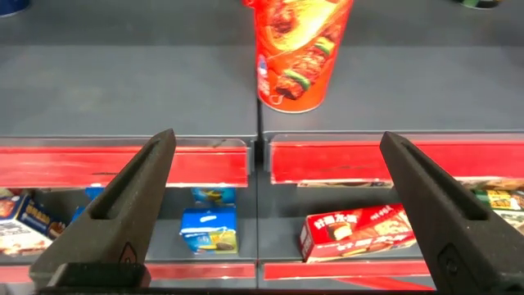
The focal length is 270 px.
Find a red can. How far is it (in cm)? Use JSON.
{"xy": [299, 24], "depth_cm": 19.4}
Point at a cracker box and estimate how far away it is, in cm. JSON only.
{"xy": [342, 233], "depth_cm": 49.8}
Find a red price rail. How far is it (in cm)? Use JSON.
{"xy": [71, 162], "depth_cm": 24.0}
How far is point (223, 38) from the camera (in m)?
0.323
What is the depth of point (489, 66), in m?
0.302
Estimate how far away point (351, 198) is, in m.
0.661
